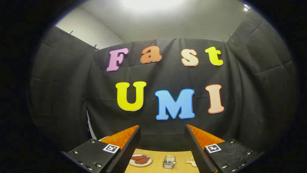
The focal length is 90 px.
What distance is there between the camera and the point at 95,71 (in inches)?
39.55

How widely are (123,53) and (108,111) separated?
74.9 centimetres

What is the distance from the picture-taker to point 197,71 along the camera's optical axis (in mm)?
753

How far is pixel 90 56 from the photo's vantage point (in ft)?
3.545

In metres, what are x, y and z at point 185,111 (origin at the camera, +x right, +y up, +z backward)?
(0.261, -0.238, -0.694)

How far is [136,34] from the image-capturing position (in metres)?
2.178

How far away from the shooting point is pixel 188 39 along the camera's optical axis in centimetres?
86.1

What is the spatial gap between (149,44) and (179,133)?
108.6 cm

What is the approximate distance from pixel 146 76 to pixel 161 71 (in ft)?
0.505

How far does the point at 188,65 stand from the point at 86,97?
1.282 meters

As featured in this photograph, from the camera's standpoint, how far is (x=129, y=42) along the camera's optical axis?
3.326ft

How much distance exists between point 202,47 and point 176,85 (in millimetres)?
592

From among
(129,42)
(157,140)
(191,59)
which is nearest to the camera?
(157,140)

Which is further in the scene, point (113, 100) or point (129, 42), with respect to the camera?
point (129, 42)

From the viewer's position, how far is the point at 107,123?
81.5 centimetres

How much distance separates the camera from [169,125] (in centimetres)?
69.5

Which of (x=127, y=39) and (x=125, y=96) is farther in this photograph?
(x=127, y=39)

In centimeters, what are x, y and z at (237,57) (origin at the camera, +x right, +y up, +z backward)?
(92.2, 40.6, -64.0)

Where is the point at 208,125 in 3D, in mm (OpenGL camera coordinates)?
(466, -396, -619)

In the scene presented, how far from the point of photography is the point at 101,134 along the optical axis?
2.650ft

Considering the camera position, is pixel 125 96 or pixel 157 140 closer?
pixel 157 140

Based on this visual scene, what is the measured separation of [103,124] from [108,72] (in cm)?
67.0

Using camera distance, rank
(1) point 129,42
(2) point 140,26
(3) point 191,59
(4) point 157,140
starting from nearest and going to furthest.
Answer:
(4) point 157,140 → (3) point 191,59 → (1) point 129,42 → (2) point 140,26
